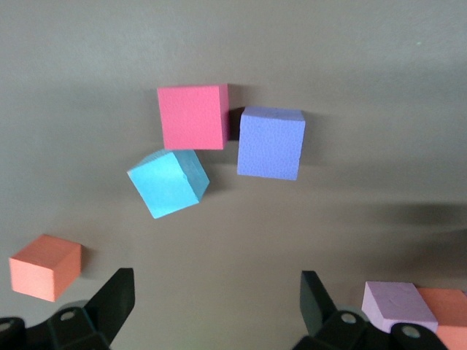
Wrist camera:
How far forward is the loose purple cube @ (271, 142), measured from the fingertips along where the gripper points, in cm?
11.2 centimeters
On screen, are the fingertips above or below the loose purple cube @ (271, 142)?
Below
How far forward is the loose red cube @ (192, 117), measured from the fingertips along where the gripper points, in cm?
11.6 centimeters
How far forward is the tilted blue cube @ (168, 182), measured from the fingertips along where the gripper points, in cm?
13.9 centimeters
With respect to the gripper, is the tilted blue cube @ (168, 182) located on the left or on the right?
Left
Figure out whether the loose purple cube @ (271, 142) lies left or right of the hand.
Right
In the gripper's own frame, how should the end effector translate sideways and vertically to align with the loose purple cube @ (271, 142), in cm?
Right: 4.4 centimeters / up: 8.6 centimeters
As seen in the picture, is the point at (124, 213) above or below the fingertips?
Above
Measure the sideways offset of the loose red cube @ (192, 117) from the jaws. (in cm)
Left: 3.1 centimeters
